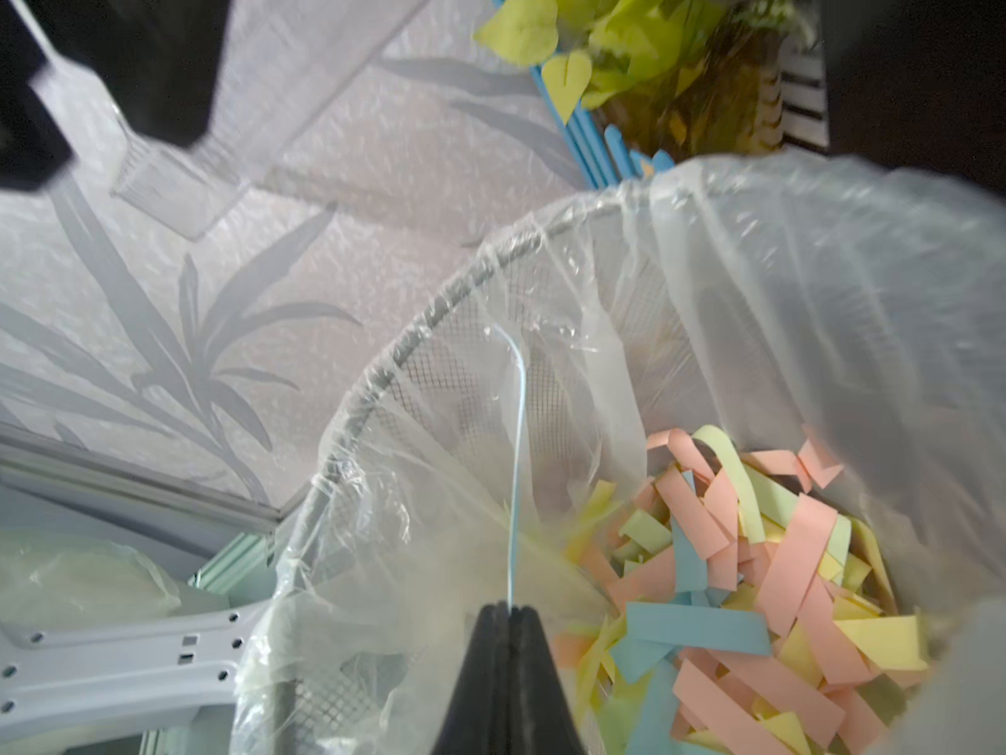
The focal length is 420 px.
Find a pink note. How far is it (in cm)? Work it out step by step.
Location: (801, 548)
Edges: (768, 626), (820, 502)
Apparent size = √((820 - 768)² + (626 - 502)²) = 134 px
Physical size ≈ 7.1 cm
Distance = focal length · physical size / apparent size = 420 · 7.1 / 134 = 22.3 cm
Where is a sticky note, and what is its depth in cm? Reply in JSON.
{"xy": [679, 625], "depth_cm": 24.3}
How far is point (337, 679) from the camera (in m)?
0.152
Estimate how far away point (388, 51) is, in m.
0.385
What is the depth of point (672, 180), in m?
0.145
